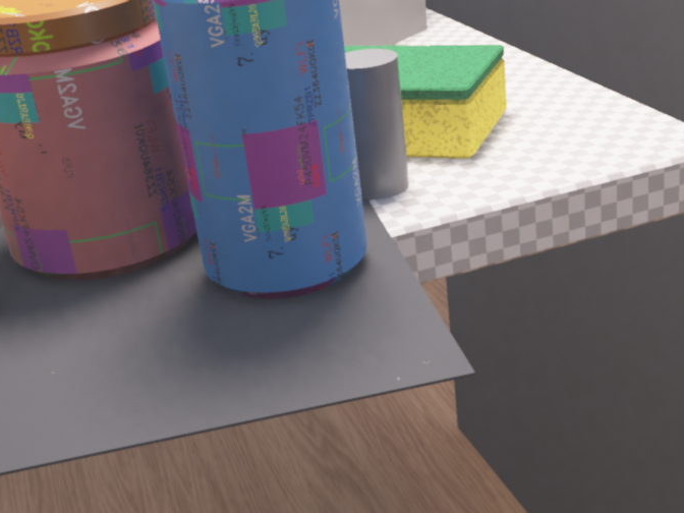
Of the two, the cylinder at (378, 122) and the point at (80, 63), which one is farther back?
The cylinder at (378, 122)
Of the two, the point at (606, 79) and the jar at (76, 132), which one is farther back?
The point at (606, 79)
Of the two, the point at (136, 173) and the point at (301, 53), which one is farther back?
The point at (136, 173)
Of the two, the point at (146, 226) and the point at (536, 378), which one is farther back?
The point at (536, 378)
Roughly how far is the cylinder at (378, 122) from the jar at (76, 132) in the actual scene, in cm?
About 13.1 cm
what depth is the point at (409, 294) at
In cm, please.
About 39.3 cm
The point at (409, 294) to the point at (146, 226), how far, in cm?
About 11.3 cm
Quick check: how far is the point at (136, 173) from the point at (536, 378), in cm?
About 100.2 cm
